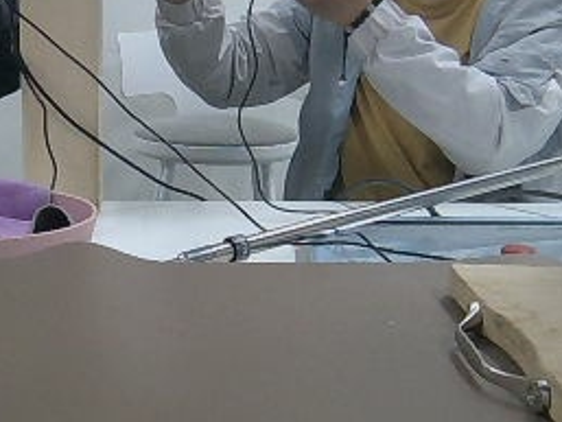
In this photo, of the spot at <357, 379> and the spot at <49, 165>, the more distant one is the spot at <49, 165>.
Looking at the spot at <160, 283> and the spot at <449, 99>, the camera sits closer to the spot at <160, 283>.
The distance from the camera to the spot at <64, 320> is 518 millimeters.
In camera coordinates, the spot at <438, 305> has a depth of 582 millimeters.
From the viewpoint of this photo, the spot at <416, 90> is 1258 millimeters away.
